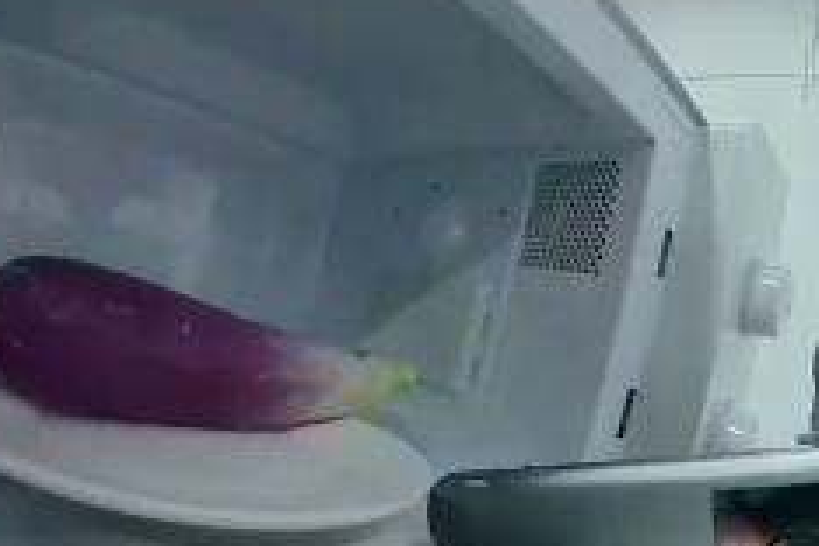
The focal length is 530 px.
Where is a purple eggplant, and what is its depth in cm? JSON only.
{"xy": [75, 337], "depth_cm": 13.6}
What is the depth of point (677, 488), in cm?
9.3
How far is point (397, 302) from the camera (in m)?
0.329
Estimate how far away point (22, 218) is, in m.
0.282
